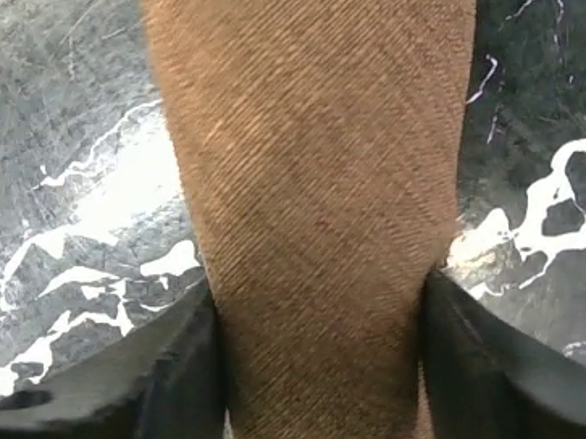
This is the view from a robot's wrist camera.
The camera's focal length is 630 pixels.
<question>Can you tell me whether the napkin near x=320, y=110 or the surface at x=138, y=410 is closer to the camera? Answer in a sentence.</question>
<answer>Between the napkin near x=320, y=110 and the surface at x=138, y=410, the one more in the foreground is the surface at x=138, y=410.</answer>
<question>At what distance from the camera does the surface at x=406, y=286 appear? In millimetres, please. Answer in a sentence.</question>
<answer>From the lens, the surface at x=406, y=286 is about 122mm away.</answer>
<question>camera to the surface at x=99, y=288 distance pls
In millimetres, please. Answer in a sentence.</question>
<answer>The surface at x=99, y=288 sits 156mm from the camera.</answer>
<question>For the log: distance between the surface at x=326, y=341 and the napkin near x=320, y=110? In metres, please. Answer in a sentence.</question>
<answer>The Euclidean distance from the surface at x=326, y=341 to the napkin near x=320, y=110 measures 0.04m.</answer>
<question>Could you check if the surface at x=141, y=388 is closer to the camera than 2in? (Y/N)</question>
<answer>N</answer>
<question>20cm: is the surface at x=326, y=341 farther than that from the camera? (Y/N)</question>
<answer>N</answer>
